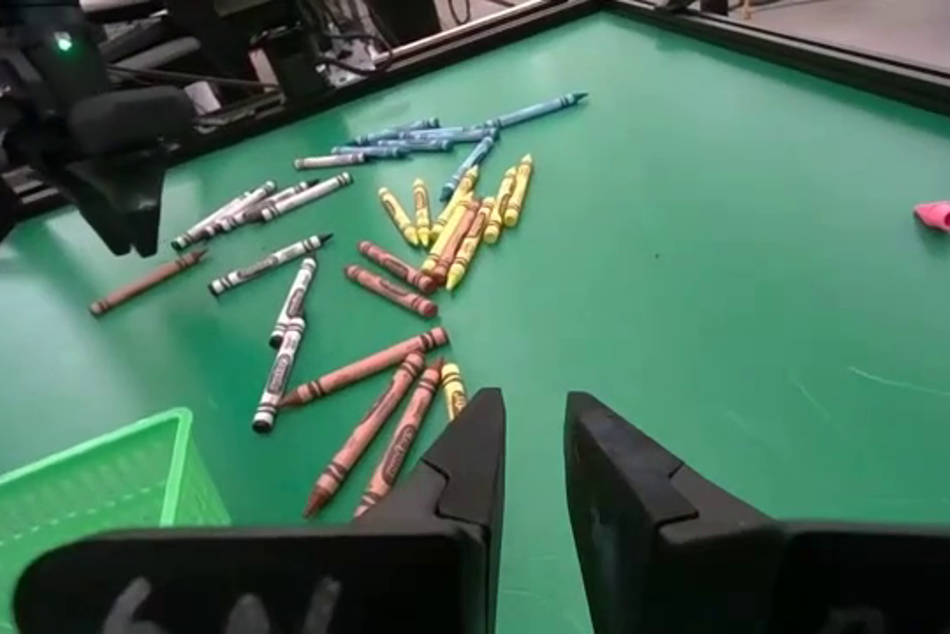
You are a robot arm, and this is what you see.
To point right at the small green plastic basket at <69, 485>, I need to shift 0.16 metres left and 0.07 metres down.
In camera coordinates, the small green plastic basket at <69, 485> has a depth of 0.21 metres.
